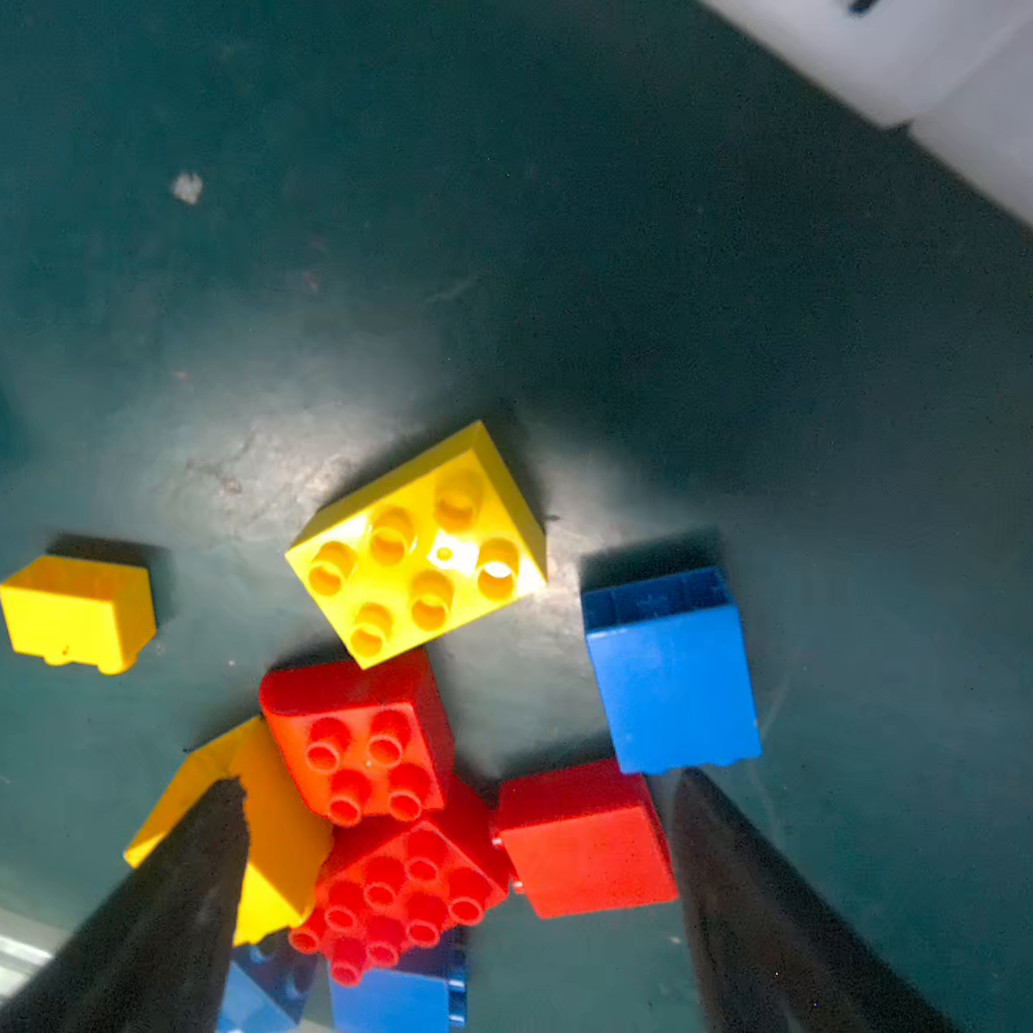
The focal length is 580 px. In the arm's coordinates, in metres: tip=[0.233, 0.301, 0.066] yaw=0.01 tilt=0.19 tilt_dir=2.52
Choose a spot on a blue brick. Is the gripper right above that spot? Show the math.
Blue brick: at (410, 998)
Going straight down, the gripper lands at: (476, 626)
Error right in the picture ≈ -0.016 m
Error up in the picture ≈ -0.119 m
Picture right, in the arm's axes = (cos(yaw), sin(yaw)) = (cos(0.01), sin(0.01)) = (1.000, 0.010)
Picture up, in the arm's axes = (-sin(yaw), cos(yaw)) = (-0.010, 1.000)
Move = error right × picture right + error up × picture up = -0.016 × (1.000, 0.010) + (-0.119) × (-0.010, 1.000) = (-0.015, -0.119) m
New position = tip + move = (0.233, 0.301) + (-0.015, -0.119) = (0.218, 0.182) m
Length of the move = √((-0.015)² + (-0.119)²) = 0.120 m
Lined up (within 0.02 m)? 0.120 ≥ 0.02, so no
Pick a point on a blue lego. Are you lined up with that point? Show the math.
Blue lego: at (662, 629)
Going straight down, the gripper lands at: (476, 626)
Error right in the picture ≈ 0.041 m
Error up in the picture ≈ 0.013 m
Picture right, in the arm's axes = (cos(yaw), sin(yaw)) = (cos(0.01), sin(0.01)) = (1.000, 0.010)
Picture up, in the arm's axes = (-sin(yaw), cos(yaw)) = (-0.010, 1.000)
Move = error right × picture right + error up × picture up = 0.041 × (1.000, 0.010) + 0.013 × (-0.010, 1.000) = (0.041, 0.013) m
New position = tip + move = (0.233, 0.301) + (0.041, 0.013) = (0.274, 0.314) m
Length of the move = √(0.041² + 0.013²) = 0.043 m
Lined up (within 0.02 m)? 0.043 ≥ 0.02, so no
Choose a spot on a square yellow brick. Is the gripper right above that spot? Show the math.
Square yellow brick: at (77, 608)
Going straight down, the gripper lands at: (476, 626)
Error right in the picture ≈ -0.099 m
Error up in the picture ≈ 0.006 m
Picture right, in the arm's axes = (cos(yaw), sin(yaw)) = (cos(0.01), sin(0.01)) = (1.000, 0.010)
Picture up, in the arm's axes = (-sin(yaw), cos(yaw)) = (-0.010, 1.000)
Move = error right × picture right + error up × picture up = -0.099 × (1.000, 0.010) + 0.006 × (-0.010, 1.000) = (-0.099, 0.005) m
New position = tip + move = (0.233, 0.301) + (-0.099, 0.005) = (0.134, 0.306) m
Length of the move = √((-0.099)² + 0.005²) = 0.099 m
Lined up (within 0.02 m)? 0.099 ≥ 0.02, so no
